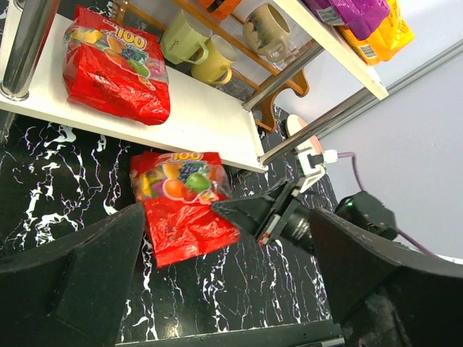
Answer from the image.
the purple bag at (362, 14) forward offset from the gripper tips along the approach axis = 260 mm
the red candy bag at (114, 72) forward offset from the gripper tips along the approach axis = 264 mm
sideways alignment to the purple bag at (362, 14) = Right by 146 mm
